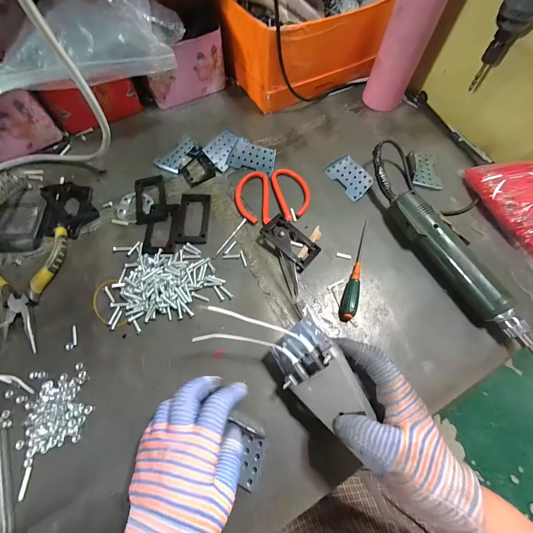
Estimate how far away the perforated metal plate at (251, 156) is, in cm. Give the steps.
Edges: (229, 154), (273, 169)
Real size parallel to the image plane ≈ 7.3 cm
Size in the image = sqrt((273 - 229)^2 + (169 - 154)^2) = 46 px
Focal length ≈ 280 px
Distance from the camera = focal length * real size / size in the image = 280 * 7.3 / 46 = 44.4 cm
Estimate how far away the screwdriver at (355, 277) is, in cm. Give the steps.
Edges: (365, 220), (345, 322)
Real size parallel to the image plane ≈ 13.2 cm
Size in the image = sqrt((365 - 345)^2 + (322 - 220)^2) = 104 px
Distance from the camera = focal length * real size / size in the image = 280 * 13.2 / 104 = 35.5 cm
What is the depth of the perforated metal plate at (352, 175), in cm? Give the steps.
Edges: (334, 161), (366, 193)
Real size parallel to the image plane ≈ 6.8 cm
Size in the image = sqrt((366 - 334)^2 + (193 - 161)^2) = 45 px
Distance from the camera = focal length * real size / size in the image = 280 * 6.8 / 45 = 42.3 cm
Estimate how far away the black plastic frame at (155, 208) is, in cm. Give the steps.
Edges: (151, 176), (151, 223)
Real size parallel to the image plane ≈ 6.6 cm
Size in the image = 223 - 176 = 47 px
Distance from the camera = focal length * real size / size in the image = 280 * 6.6 / 47 = 39.3 cm
